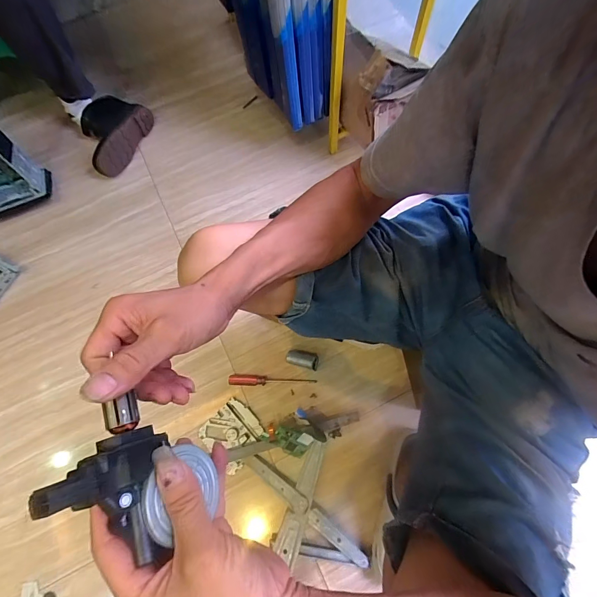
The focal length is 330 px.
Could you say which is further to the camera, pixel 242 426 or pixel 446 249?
pixel 242 426

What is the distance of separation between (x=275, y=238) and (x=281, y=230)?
13 mm

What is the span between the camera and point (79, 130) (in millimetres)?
949

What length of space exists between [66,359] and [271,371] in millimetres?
495

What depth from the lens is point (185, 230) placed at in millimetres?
868

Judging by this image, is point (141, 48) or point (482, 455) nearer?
point (482, 455)

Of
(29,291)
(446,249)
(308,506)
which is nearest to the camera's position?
(446,249)

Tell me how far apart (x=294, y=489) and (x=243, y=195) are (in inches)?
28.19

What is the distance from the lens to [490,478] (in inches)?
13.85

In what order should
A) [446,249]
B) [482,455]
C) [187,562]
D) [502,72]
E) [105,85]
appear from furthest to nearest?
[105,85] > [446,249] > [482,455] > [502,72] > [187,562]

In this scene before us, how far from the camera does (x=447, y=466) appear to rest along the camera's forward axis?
0.390 meters

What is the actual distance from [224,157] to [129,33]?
0.518 meters

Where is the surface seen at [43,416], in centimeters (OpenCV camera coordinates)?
(-57.3, 26.6, 74.2)

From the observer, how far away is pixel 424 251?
16.86 inches

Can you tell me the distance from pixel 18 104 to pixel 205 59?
0.541 metres

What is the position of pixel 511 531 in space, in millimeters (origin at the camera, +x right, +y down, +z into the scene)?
(198, 216, 306)

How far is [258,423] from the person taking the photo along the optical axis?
2.347 ft

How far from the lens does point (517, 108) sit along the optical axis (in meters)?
0.227

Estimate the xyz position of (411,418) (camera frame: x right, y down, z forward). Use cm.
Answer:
(24.2, 25.7, 70.9)

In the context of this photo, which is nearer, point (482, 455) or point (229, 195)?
point (482, 455)

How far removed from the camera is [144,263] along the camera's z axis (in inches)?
33.66

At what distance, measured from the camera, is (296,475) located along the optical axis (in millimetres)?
673

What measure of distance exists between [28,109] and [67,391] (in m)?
0.789
